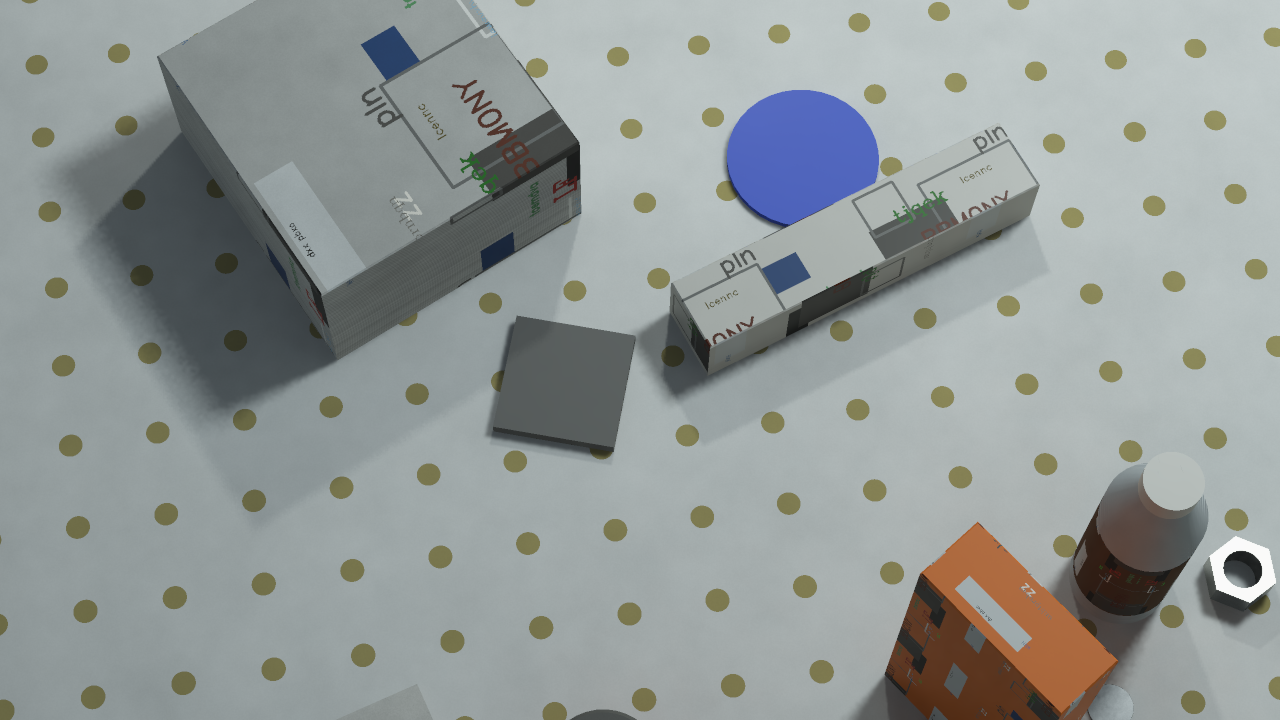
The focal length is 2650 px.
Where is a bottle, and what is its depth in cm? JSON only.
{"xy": [1140, 538], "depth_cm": 130.3}
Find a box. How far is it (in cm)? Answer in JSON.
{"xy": [374, 149], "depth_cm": 141.1}
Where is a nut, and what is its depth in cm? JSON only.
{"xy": [1248, 557], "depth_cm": 141.3}
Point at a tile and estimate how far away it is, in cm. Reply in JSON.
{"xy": [564, 383], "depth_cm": 145.0}
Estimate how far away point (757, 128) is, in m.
1.514
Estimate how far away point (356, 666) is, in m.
1.396
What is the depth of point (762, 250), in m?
1.445
